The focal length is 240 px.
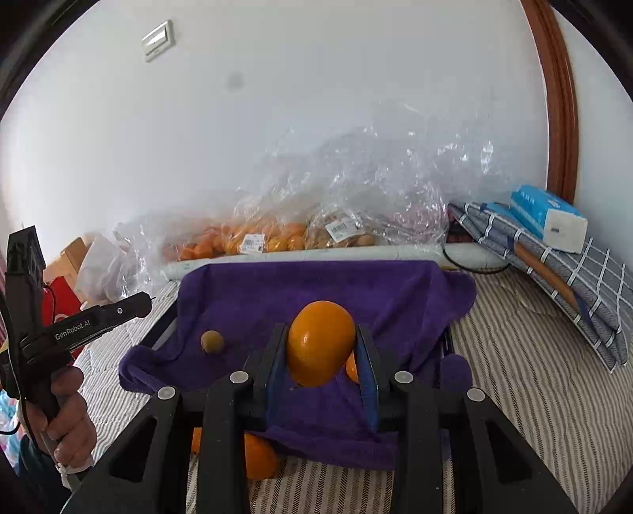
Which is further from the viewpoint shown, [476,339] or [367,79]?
[367,79]

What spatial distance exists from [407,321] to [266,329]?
15.2cm

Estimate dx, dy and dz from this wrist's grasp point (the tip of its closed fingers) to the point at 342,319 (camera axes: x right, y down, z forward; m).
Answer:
(0.009, -0.013, -0.018)

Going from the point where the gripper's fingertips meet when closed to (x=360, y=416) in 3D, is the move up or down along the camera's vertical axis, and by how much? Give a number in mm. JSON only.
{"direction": "down", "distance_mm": 77}

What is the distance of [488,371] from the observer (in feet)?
0.549

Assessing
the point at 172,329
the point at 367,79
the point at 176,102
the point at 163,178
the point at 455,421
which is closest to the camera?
the point at 455,421

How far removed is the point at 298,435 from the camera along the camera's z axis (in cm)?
13.0

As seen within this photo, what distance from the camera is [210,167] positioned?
0.433 metres

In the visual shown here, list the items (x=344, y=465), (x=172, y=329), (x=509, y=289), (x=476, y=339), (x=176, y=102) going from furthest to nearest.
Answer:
(x=176, y=102) → (x=172, y=329) → (x=509, y=289) → (x=476, y=339) → (x=344, y=465)

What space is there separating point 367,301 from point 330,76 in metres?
0.364

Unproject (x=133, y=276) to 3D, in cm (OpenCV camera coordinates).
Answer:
(-34.2, 1.4, 35.0)

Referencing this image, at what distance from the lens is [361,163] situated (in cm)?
35.8

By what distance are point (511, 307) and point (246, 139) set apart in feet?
1.616

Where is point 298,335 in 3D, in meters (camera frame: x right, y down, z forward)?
(-0.010, 0.029, 0.105)

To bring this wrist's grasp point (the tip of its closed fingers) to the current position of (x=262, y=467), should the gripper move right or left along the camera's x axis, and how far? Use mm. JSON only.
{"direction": "left", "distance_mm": 41}

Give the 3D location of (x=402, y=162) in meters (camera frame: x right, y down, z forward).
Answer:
(0.110, -0.144, 0.295)

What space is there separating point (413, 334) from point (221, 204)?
0.442 m

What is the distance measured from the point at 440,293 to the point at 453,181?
0.431ft

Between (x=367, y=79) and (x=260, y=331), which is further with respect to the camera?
(x=367, y=79)

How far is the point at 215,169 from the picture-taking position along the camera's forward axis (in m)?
0.435

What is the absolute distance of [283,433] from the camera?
0.133 m

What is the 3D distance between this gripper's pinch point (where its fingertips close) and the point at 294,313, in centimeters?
15.1

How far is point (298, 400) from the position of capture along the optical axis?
7.24 inches

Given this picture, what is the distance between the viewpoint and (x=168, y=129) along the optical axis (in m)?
0.385

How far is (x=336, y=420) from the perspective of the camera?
0.537 feet

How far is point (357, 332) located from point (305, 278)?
0.651 ft

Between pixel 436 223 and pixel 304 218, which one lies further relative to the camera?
pixel 304 218
